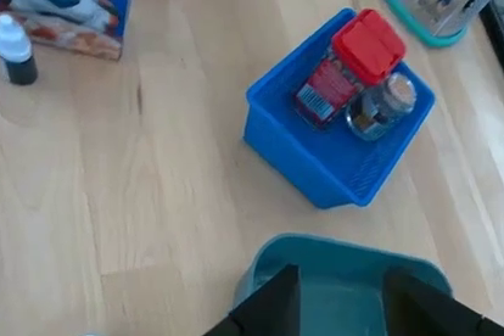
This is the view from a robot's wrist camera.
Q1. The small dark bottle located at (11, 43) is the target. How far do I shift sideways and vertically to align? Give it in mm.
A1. left by 180; up by 70

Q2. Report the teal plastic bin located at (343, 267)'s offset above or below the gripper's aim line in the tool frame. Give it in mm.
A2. down by 78

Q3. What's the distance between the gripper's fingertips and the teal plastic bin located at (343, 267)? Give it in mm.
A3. 179

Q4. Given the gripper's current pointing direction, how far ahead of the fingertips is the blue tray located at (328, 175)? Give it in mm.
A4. 168

